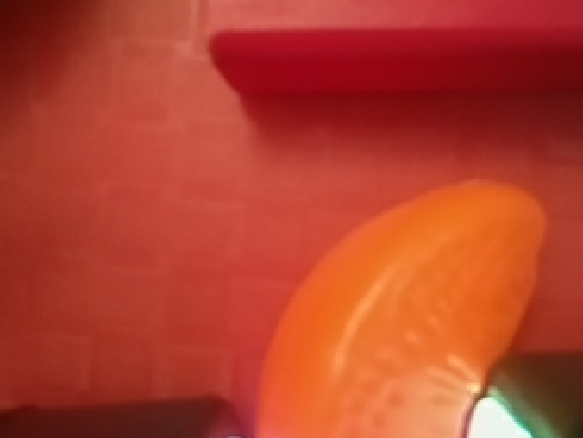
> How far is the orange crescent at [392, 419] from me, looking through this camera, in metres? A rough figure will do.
Estimated at 0.06 m.
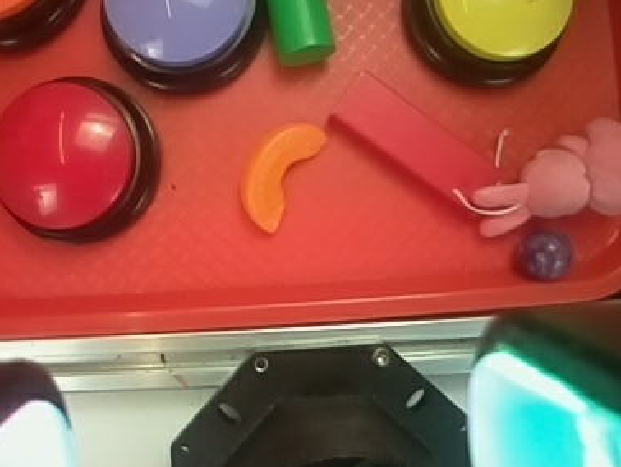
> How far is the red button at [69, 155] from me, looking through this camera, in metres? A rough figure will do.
Estimated at 0.25 m.
